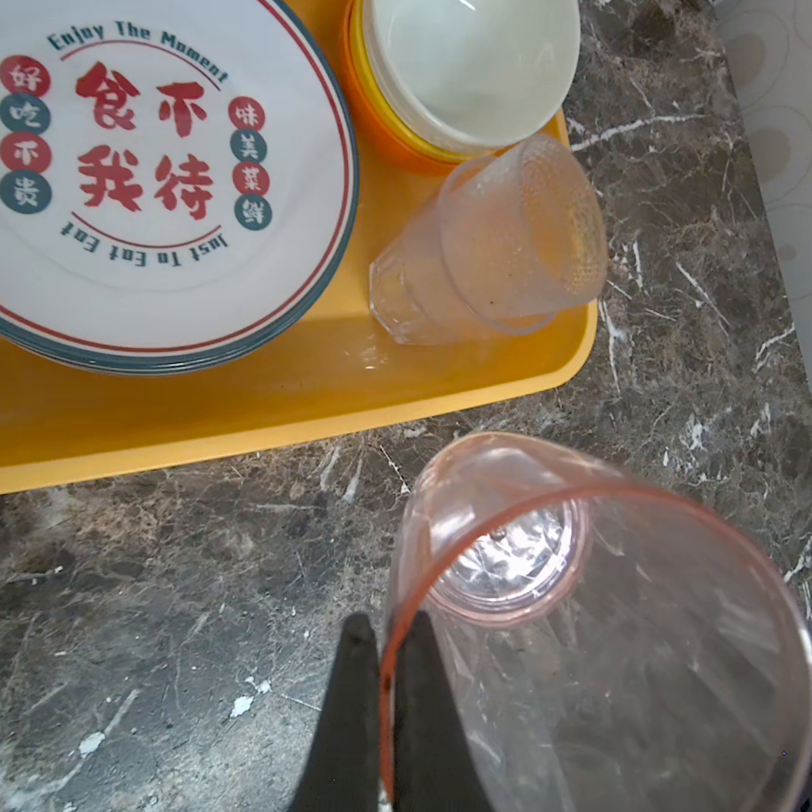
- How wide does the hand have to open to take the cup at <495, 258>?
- around 76mm
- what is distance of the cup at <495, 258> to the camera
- around 218mm
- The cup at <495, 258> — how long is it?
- around 130mm
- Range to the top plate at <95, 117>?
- around 234mm
